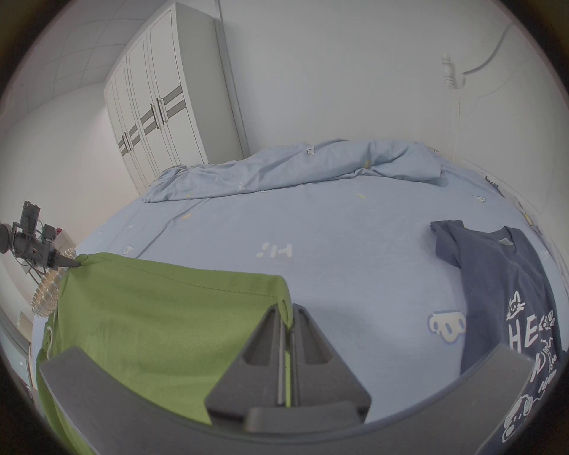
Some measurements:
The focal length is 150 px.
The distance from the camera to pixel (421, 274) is 0.139 meters.
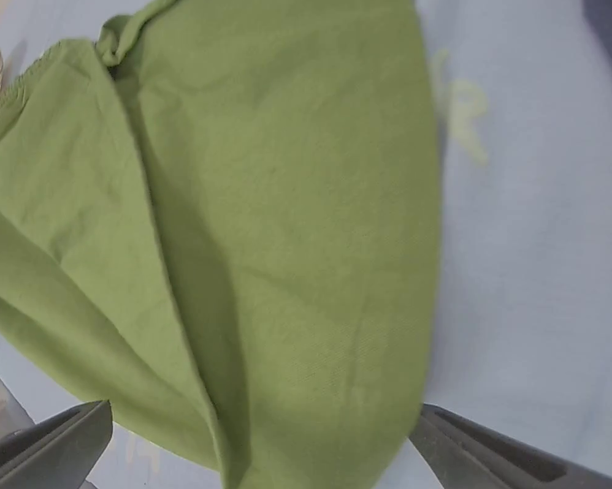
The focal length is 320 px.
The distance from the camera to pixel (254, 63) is 0.141 meters.
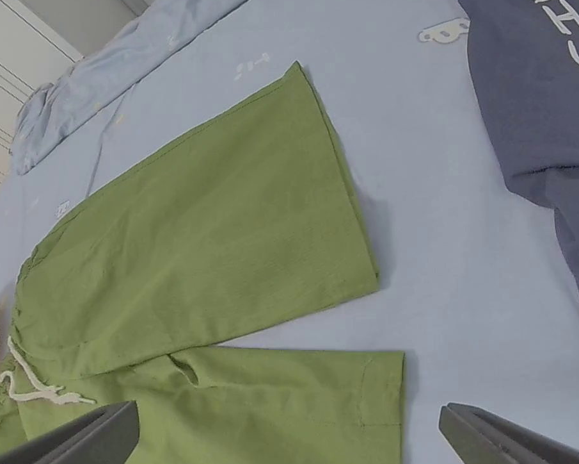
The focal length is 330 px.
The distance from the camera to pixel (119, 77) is 0.627 meters.
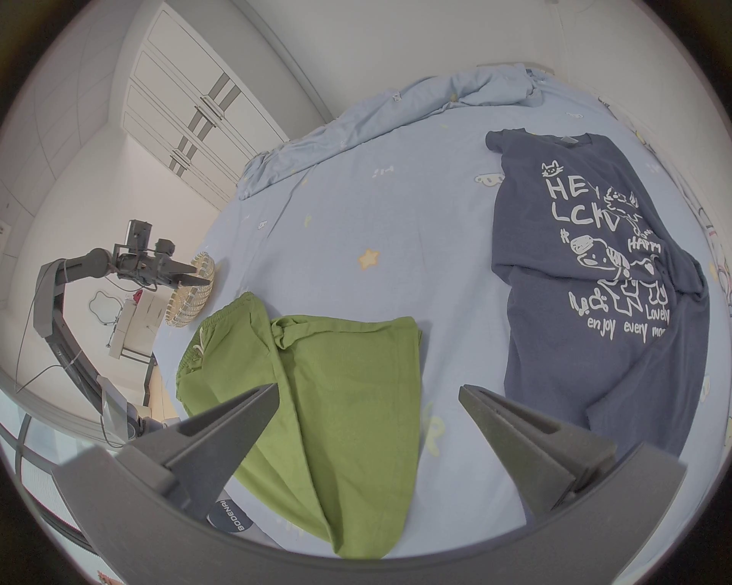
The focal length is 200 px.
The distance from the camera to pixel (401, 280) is 0.251 meters.
